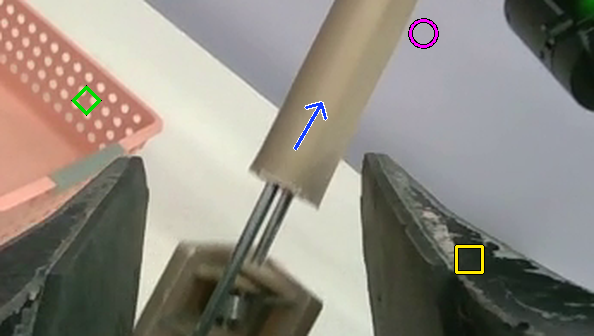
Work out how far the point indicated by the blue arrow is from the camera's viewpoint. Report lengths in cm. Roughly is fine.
13 cm.
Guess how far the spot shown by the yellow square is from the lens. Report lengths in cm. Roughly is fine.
9 cm.
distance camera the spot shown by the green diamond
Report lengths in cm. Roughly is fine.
65 cm.
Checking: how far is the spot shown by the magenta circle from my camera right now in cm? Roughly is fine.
88 cm.
